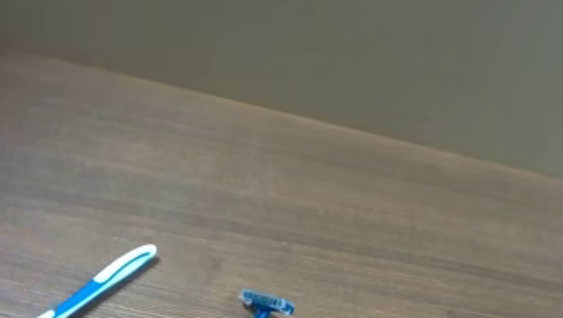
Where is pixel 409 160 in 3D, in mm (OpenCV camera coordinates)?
(142, 2, 578)

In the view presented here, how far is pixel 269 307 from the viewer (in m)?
0.341

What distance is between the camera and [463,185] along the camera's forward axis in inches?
21.54

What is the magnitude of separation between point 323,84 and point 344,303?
311 mm

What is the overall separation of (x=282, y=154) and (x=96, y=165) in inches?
6.63

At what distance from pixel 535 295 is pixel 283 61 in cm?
36.5

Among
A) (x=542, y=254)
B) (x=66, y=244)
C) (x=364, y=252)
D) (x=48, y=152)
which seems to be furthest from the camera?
(x=48, y=152)

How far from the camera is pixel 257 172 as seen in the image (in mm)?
507

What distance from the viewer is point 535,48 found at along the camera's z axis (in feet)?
1.783

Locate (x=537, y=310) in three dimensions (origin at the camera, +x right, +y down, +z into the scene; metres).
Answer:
(0.197, 0.117, 0.381)

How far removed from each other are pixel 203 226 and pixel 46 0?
366 mm

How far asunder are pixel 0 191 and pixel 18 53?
0.285 metres

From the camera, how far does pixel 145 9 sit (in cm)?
61.9

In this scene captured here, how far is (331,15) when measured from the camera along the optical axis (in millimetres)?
577

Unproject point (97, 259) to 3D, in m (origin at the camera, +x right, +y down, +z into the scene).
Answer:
(-0.118, 0.067, 0.374)

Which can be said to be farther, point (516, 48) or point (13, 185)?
point (516, 48)

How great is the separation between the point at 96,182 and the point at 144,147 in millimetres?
72

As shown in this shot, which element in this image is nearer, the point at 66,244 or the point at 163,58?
the point at 66,244

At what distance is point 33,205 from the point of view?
41.6cm

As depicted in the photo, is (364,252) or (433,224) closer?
(364,252)

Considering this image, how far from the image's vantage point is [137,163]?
19.23 inches

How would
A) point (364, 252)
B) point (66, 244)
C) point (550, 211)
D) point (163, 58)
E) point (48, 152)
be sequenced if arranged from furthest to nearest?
point (163, 58) → point (550, 211) → point (48, 152) → point (364, 252) → point (66, 244)

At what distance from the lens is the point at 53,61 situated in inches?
25.83
